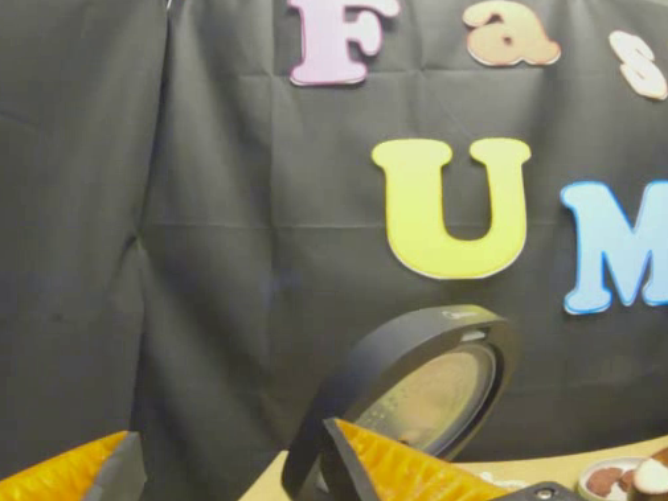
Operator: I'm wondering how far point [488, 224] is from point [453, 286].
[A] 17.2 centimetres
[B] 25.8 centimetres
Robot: A
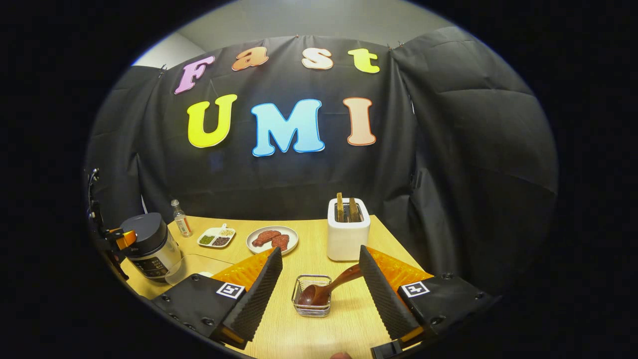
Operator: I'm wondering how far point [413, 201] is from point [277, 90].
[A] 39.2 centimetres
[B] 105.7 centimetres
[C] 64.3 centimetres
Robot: B
